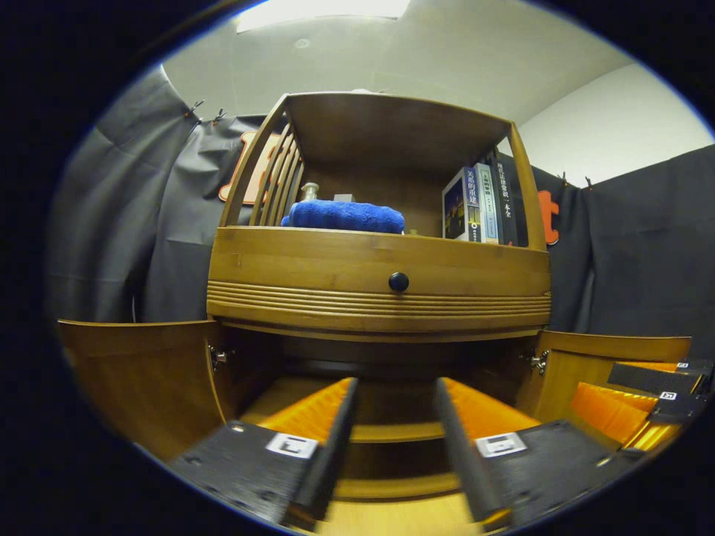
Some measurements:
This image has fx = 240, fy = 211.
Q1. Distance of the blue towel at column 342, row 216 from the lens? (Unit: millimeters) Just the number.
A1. 334

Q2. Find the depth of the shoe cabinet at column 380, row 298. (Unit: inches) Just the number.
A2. 11.5

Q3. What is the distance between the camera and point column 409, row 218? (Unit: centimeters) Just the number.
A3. 68.1

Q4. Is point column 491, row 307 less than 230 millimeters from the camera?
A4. nope

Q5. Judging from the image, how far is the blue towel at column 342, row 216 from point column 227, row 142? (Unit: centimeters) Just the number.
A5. 71.9

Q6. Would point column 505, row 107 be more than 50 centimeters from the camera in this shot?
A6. yep

